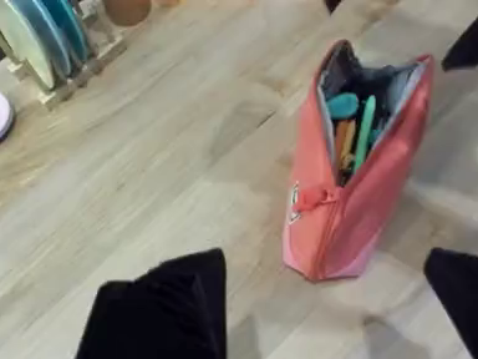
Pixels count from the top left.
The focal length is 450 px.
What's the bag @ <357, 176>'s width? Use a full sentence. From the image, the width of the bag @ <357, 176> is estimated at 10.0 cm.
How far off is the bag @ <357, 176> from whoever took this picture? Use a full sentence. In this image, the depth of the bag @ <357, 176> is roughly 36.7 cm.
